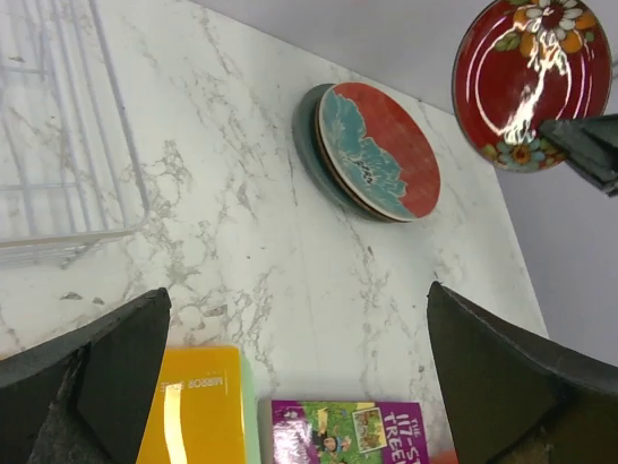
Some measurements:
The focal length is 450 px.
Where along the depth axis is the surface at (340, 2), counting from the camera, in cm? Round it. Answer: 60 cm.
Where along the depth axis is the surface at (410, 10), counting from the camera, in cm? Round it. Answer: 63 cm.
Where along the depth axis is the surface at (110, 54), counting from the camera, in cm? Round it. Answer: 46 cm.
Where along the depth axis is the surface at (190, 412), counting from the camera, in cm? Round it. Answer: 35 cm.
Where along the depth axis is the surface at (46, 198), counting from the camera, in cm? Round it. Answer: 37 cm.
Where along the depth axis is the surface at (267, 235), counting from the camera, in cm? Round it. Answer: 49 cm.
